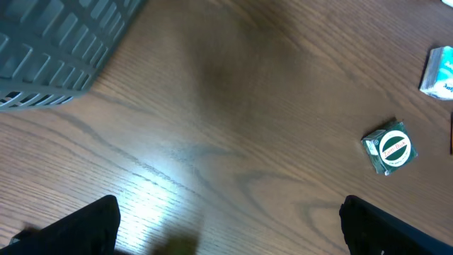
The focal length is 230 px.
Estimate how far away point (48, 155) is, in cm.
30.2
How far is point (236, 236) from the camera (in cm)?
34.2
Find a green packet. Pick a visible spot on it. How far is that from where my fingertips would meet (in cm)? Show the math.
Where the fingertips would meet: pixel (226, 209), depth ≈ 9.5 cm
Green packet: pixel (387, 144), depth ≈ 35.0 cm
Ahead = object depth - fingertip depth = 35.0 - 9.5 = 25.5 cm
Right of the fingertips ≈ 24.6 cm
Down from the fingertips ≈ -0.9 cm
Straight-line distance = √(ahead² + right² + down²) = √(25.5² + 24.6² + (-0.9)²) = 35.4 cm
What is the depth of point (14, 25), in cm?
13.3
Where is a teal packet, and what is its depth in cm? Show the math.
Position in the image: (436, 87)
Edges: (436, 49), (436, 98)
Span in the image = 98 - 49 = 49 px
True span ≈ 8.0 cm
Depth = focal length · true span / span in the image = 230 · 8.0 / 49 = 37.6 cm
